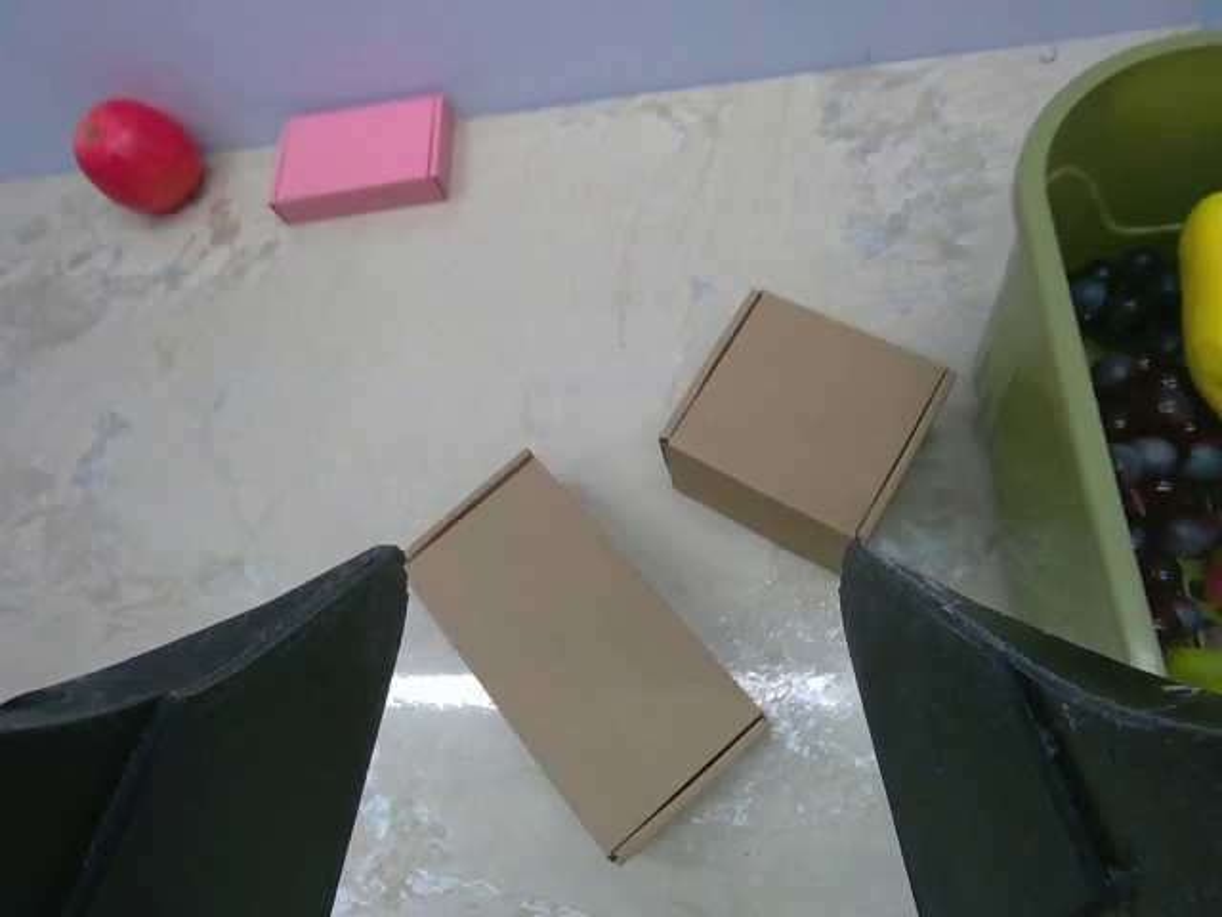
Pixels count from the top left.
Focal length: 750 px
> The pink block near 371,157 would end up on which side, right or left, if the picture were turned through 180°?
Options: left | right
right
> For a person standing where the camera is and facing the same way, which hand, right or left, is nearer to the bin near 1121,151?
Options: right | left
right
